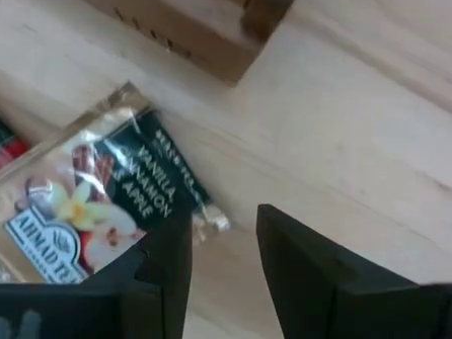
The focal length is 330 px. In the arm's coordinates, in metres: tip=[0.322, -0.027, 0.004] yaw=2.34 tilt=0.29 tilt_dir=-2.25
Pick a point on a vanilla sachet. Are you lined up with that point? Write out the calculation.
Vanilla sachet: at (96, 202)
Where the gripper would land: (222, 201)
Gap right in the picture ≈ -0.047 m
Gap up in the picture ≈ 0.001 m
Picture right, in the arm's axes = (cos(yaw), sin(yaw)) = (cos(2.34), sin(2.34)) = (-0.696, 0.718)
Picture up, in the arm's axes = (-sin(yaw), cos(yaw)) = (-0.718, -0.696)
Move = gap right × picture right + gap up × picture up = -0.047 × (-0.696, 0.718) + 0.001 × (-0.718, -0.696) = (0.032, -0.034) m
New position = tip + move = (0.322, -0.027) + (0.032, -0.034) = (0.354, -0.061) m
Distance to move = √(0.032² + (-0.034)²) = 0.047 m
Lined up (within 0.02 m)? 0.047 ≥ 0.02, so no
